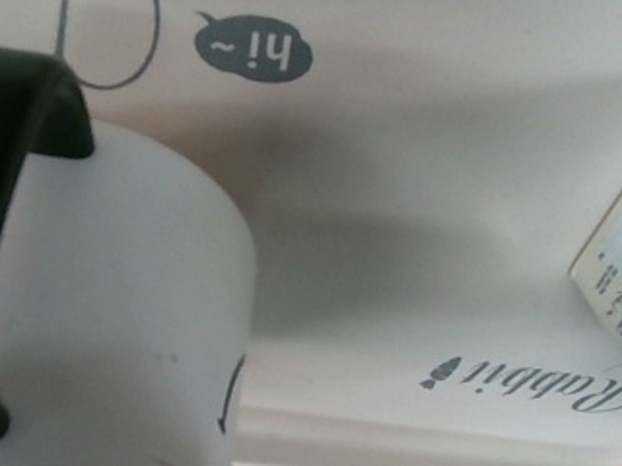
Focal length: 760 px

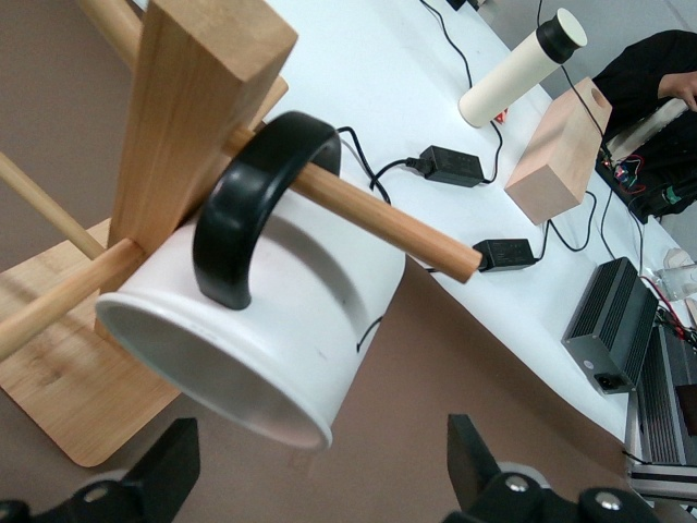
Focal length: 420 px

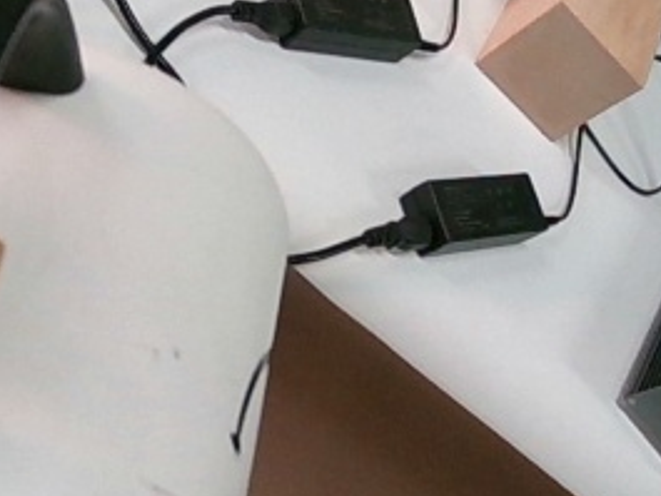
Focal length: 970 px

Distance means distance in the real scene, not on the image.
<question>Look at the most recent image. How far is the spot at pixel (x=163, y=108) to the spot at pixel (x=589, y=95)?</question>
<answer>I'd say 670mm.</answer>
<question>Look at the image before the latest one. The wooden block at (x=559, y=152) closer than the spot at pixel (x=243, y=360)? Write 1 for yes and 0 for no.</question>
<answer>0</answer>
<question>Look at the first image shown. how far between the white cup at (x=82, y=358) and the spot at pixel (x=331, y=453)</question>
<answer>It's about 167mm.</answer>
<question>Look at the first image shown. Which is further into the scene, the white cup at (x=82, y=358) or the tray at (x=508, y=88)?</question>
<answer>The tray lies farther out.</answer>
